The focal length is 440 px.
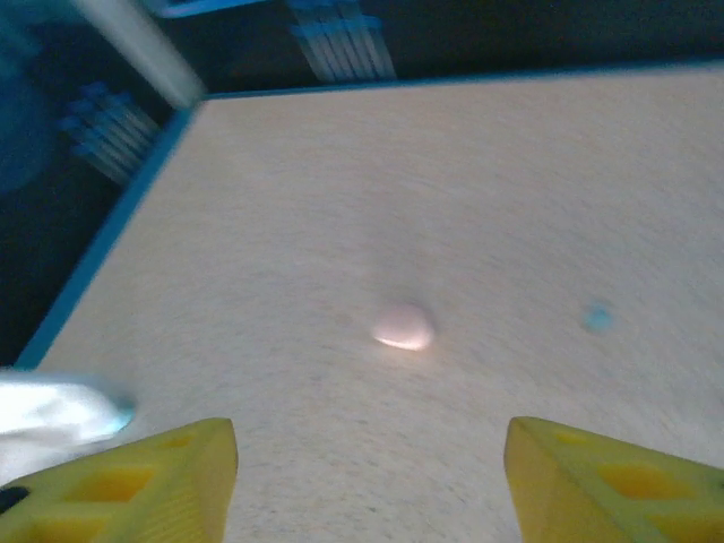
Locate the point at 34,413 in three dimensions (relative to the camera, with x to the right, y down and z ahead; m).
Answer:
(-0.100, 0.042, 0.134)

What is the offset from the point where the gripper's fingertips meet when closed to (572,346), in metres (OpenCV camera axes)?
(0.178, 0.026, 0.285)

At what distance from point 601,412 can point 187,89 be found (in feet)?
2.832

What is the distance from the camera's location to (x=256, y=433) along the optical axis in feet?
1.493

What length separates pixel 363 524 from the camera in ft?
1.228

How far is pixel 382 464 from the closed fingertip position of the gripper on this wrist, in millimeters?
328

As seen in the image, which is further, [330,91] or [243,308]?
[330,91]

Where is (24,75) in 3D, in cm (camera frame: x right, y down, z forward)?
(-49.7, -29.4, 64.2)

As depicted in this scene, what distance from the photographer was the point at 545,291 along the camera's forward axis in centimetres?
41.0

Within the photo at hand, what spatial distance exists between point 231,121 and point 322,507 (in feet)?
2.056

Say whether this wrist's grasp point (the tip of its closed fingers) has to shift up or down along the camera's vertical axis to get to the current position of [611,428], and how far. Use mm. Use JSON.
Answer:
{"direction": "down", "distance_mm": 83}

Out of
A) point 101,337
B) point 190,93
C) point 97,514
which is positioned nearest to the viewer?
point 97,514

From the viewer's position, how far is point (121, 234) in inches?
28.44

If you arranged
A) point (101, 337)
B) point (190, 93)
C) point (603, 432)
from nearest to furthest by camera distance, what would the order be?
point (603, 432) < point (101, 337) < point (190, 93)

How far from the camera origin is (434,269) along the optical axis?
46.6 centimetres

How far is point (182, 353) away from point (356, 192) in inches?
11.63

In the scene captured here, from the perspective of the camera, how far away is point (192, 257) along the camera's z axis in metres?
0.626

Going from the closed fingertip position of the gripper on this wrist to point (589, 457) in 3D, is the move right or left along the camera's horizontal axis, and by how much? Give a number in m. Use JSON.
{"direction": "right", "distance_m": 0.035}

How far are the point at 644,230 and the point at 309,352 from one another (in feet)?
1.139

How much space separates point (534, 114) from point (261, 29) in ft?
1.408

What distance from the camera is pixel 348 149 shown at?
60.8 centimetres

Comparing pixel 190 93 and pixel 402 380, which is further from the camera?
pixel 190 93

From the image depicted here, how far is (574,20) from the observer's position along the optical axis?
49.1 cm

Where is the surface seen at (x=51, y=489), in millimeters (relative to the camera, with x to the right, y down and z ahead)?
(-45, 31, 63)

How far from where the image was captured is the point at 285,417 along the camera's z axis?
1.478ft
